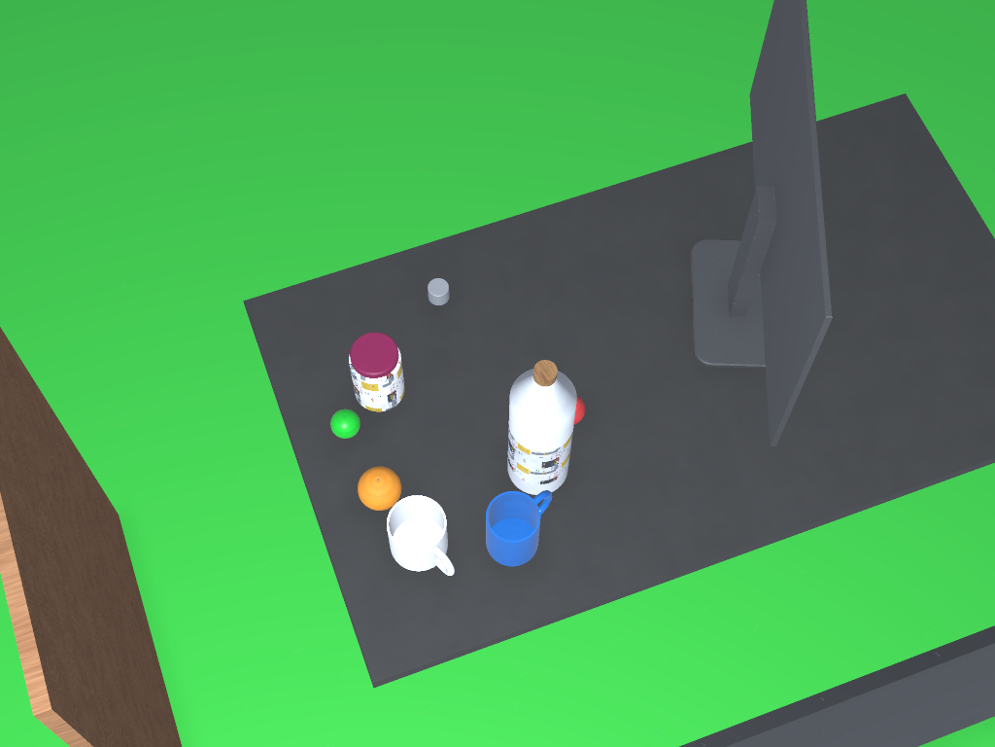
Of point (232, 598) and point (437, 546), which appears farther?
point (232, 598)

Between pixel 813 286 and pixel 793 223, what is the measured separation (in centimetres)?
16.4

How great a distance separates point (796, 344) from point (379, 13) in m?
1.77

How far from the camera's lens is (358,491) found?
6.752 ft

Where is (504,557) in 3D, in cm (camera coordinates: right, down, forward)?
(1.0, 25.5, 201.7)

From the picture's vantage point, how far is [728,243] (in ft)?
7.45

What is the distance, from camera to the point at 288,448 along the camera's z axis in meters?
2.81

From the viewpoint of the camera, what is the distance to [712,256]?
2.26 meters

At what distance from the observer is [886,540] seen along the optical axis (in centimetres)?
273.3

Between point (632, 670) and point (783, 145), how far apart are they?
1082 millimetres

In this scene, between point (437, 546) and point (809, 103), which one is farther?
point (437, 546)

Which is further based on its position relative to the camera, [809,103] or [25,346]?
[25,346]

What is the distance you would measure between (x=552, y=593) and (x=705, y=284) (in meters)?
0.55

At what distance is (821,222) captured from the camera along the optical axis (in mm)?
1714

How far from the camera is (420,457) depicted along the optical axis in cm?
211.9

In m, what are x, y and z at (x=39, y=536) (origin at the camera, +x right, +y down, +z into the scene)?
(-0.578, 0.205, 1.841)

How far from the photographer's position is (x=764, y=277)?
6.793 ft

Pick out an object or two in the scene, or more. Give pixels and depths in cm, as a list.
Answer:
- cylinder [438, 291]: 220.8 cm
